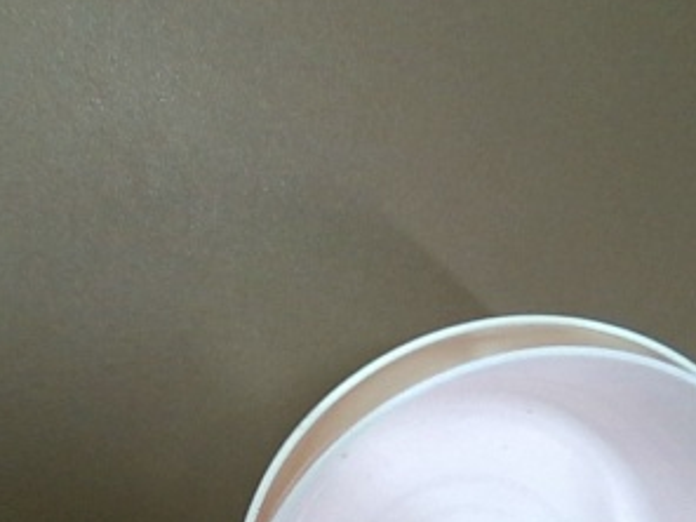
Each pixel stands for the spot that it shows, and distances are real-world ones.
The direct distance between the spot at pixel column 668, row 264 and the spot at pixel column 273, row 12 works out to 0.122m.
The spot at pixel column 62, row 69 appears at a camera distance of 0.211m.
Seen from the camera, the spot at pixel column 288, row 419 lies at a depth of 0.224m.
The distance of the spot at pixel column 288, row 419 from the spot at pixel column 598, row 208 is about 0.097m.
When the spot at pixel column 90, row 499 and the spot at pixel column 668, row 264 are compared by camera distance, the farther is the spot at pixel column 668, row 264.
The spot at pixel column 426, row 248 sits 0.232m from the camera.
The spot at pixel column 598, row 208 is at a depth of 0.243m.
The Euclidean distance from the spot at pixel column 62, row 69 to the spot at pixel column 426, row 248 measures 0.097m.
